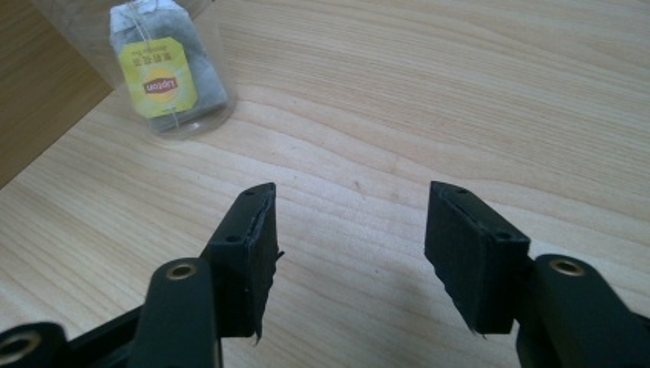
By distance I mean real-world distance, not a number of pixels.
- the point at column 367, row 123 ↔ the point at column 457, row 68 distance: 6.3cm
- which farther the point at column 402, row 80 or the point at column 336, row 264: the point at column 402, row 80
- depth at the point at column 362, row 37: 19.8cm
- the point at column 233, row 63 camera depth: 19.3cm
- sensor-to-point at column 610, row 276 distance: 11.5cm
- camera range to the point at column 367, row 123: 16.1cm
